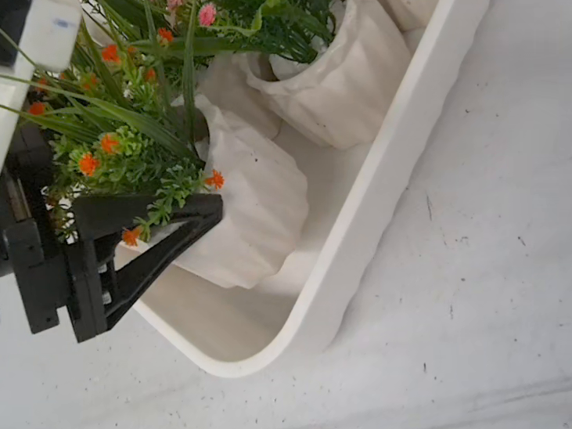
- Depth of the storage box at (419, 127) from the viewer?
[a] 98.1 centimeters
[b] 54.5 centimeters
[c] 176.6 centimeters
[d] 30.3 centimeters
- d
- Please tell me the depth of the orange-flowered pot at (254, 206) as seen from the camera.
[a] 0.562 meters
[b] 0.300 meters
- b
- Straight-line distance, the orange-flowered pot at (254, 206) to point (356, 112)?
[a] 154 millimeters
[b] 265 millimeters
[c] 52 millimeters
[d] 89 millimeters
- d
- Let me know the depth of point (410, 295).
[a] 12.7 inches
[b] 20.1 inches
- a
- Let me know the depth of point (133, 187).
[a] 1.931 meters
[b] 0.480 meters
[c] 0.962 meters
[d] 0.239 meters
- d
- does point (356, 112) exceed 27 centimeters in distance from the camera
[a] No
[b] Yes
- b
